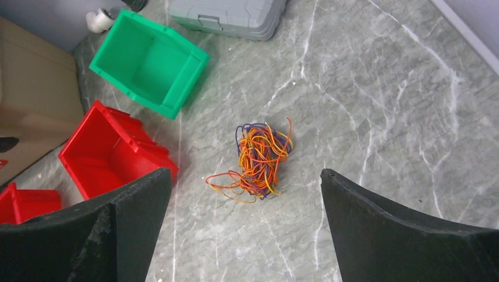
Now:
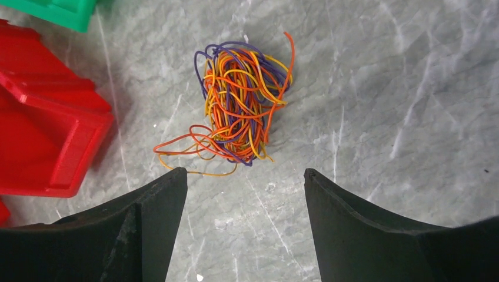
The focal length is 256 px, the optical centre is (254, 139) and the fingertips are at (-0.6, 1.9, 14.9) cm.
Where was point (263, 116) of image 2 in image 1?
[273, 161]
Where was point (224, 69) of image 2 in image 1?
[252, 136]
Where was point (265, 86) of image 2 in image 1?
[275, 146]
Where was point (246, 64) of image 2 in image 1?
[265, 134]
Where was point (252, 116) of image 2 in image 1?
[267, 161]
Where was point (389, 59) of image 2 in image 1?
[348, 133]
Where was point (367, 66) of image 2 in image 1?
[336, 137]
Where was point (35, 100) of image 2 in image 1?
[141, 151]
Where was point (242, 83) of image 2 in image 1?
[261, 143]
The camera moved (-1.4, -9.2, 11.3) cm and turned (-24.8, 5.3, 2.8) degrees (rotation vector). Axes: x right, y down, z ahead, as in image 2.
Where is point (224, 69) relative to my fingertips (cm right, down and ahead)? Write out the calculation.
In image 1: (252, 136)
Lens distortion: small
Corrected for the turn = (252, 136) rotated by (24.8, -5.3, -2.8) degrees = (223, 17)
Shift in y = 17 - 69 = -52 px
Pixels from centre = 17 - 139 = -122 px
Depth = (focal length · move down - pixels from centre · move ahead) / shift = (256 · (-9.2) - (-122) · 11.3) / (-52) = (-2355.2 - (-1378.6)) / (-52) = -976.6 / (-52) = 18.8 cm
Right of the camera = (x - centre x) · depth / focal length = (224 - 254) · 18.8 / 256 = -2.2 cm
Down from the camera = (y - centre y) · depth / focal length = (69 - 139) · 18.8 / 256 = -5.1 cm
Offset = (right, down, depth) - fingertips = (-2.2, -5.1, 18.8) - (-0.6, 1.9, 14.9) = (-1.6, -7.0, 3.9) cm
Between the fingers? no
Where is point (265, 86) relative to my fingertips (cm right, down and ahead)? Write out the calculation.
In image 1: (275, 146)
Lens distortion: small
Corrected for the turn = (275, 146) rotated by (24.8, -5.3, -2.8) degrees = (249, 29)
Shift in y = 29 - 86 = -57 px
Pixels from centre = 29 - 139 = -110 px
Depth = (focal length · move down - pixels from centre · move ahead) / shift = (256 · (-9.2) - (-110) · 11.3) / (-57) = (-2355.2 - (-1243)) / (-57) = -1112.2 / (-57) = 19.5 cm
Right of the camera = (x - centre x) · depth / focal length = (265 - 254) · 19.5 / 256 = 0.8 cm
Down from the camera = (y - centre y) · depth / focal length = (86 - 139) · 19.5 / 256 = -4.0 cm
Offset = (right, down, depth) - fingertips = (0.8, -4.0, 19.5) - (-0.6, 1.9, 14.9) = (1.4, -5.9, 4.6) cm
Between the fingers? no
